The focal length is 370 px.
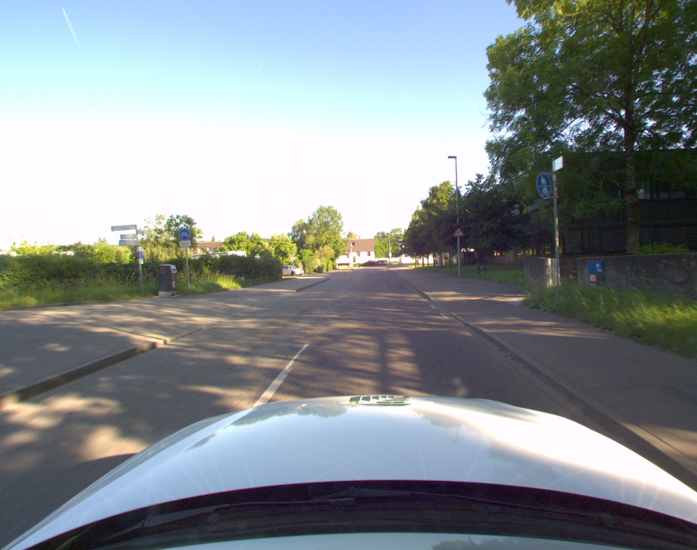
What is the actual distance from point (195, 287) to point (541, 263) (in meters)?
16.2

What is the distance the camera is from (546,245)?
26.5m

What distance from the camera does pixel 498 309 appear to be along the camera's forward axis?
958 cm

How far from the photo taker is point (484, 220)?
2457 cm

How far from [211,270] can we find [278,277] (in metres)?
8.74

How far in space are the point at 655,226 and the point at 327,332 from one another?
89.4ft

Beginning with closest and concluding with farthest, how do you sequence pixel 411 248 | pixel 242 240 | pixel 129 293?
pixel 129 293
pixel 411 248
pixel 242 240

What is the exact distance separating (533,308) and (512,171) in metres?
16.0

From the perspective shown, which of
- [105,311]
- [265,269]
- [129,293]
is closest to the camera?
[105,311]

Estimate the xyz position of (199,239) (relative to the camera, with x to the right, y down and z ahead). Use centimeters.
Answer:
(-920, -224, 2375)

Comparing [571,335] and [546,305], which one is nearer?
[571,335]

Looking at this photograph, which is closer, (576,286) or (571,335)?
(571,335)

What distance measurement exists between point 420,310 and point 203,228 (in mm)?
19473

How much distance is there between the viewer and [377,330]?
7.53 meters

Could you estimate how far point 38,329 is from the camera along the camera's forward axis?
8.89 meters

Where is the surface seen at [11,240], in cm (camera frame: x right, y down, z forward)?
(-2504, -266, 2961)

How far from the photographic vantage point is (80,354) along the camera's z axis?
6344 millimetres

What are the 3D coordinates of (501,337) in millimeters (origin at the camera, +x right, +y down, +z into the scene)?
(2632, 1042, 6228)

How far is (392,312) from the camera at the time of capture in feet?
33.1

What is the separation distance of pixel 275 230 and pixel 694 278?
52.2m

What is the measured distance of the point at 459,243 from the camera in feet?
85.1

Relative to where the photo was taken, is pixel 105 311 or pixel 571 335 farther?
pixel 105 311

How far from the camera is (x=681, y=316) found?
4977 millimetres
